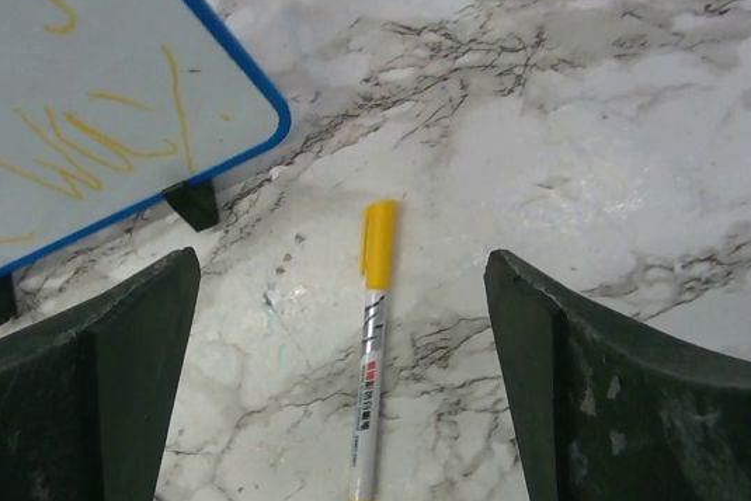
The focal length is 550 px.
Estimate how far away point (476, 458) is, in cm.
23.7
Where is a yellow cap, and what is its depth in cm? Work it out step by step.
Pixel: (378, 247)
Edge pixels: (375, 289), (380, 202)
Apparent size = √((380 - 375)² + (289 - 202)²) = 87 px
Actual size ≈ 4.1 cm
Depth = focal length · actual size / apparent size = 550 · 4.1 / 87 = 25.9 cm
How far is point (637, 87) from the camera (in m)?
0.243
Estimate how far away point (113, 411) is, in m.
0.100
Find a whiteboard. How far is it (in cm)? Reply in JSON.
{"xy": [79, 82], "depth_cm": 21.5}
